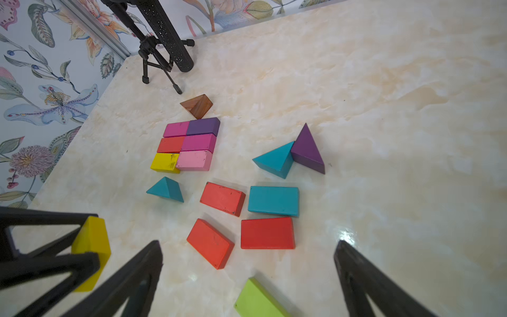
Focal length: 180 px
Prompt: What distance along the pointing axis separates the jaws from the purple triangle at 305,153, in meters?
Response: Approximately 0.122 meters.

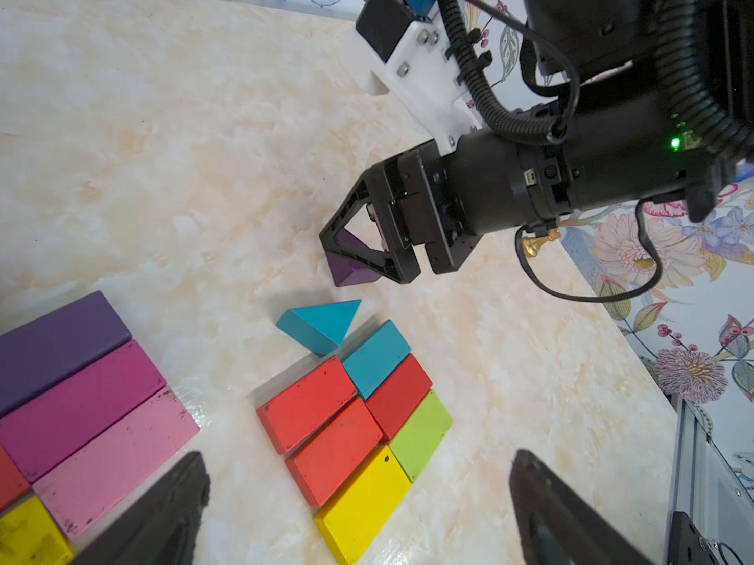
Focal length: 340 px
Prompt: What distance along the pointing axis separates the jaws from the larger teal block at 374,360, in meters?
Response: Approximately 0.139 meters.

